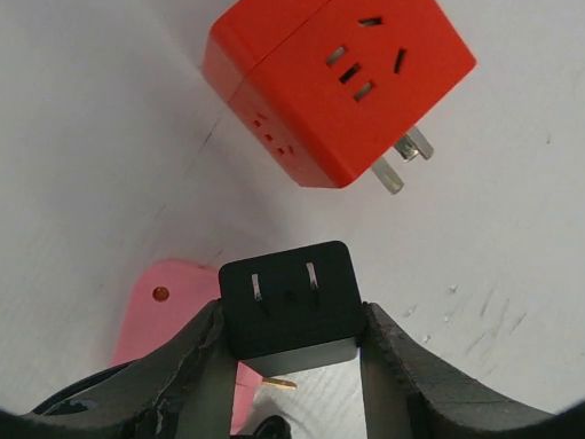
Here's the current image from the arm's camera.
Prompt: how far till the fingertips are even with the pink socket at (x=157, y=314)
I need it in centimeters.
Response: About 2.2 centimeters

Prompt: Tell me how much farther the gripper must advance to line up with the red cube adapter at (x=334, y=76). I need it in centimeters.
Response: About 5.2 centimeters

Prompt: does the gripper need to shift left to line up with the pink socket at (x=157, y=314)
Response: Yep

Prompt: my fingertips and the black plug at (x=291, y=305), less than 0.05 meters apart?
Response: Yep

